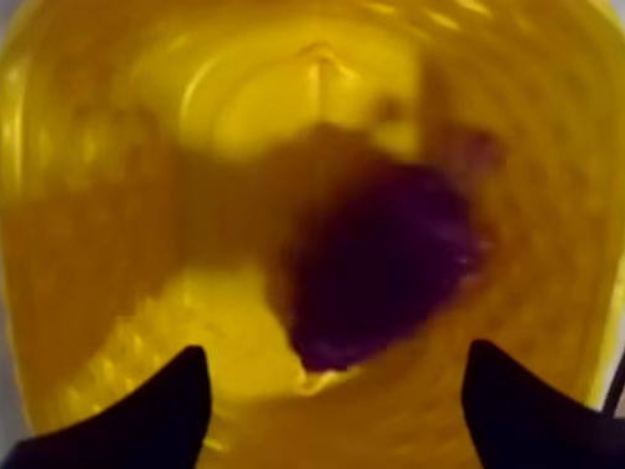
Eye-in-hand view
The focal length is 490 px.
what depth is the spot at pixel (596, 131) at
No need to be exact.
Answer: Approximately 13 cm.
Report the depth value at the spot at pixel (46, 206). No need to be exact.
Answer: Approximately 13 cm.
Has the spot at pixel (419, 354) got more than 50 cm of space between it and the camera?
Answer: No.
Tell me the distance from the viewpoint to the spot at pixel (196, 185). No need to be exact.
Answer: Approximately 22 cm.
